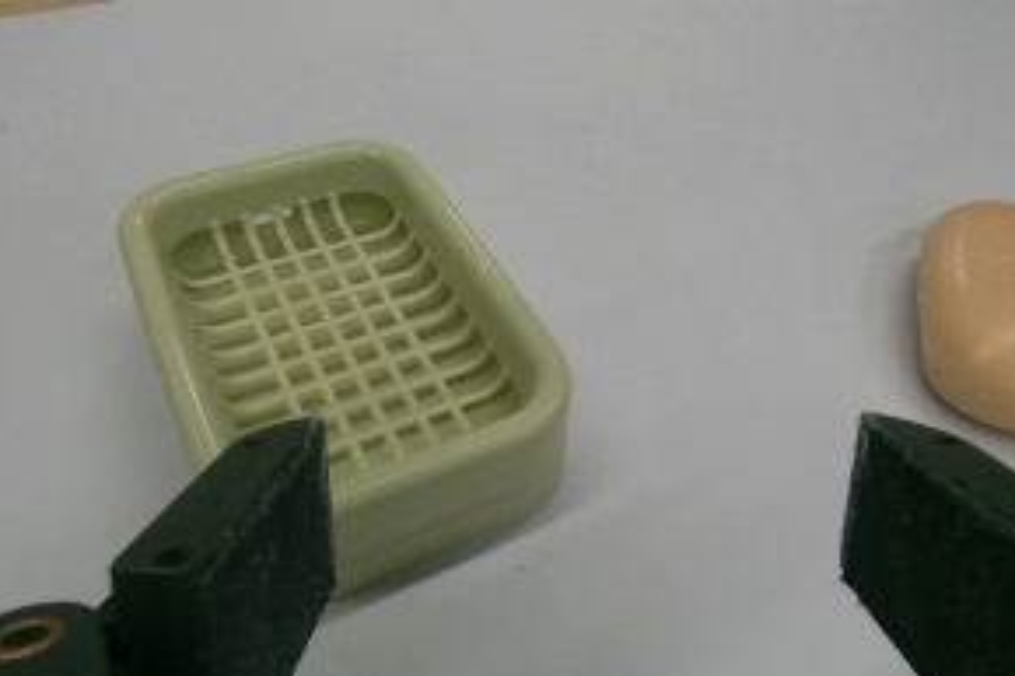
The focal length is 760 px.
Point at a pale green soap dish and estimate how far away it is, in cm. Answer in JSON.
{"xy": [334, 306], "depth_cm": 21.0}
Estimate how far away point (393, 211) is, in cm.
22.9
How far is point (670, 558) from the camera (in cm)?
18.3
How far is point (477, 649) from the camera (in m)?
0.167
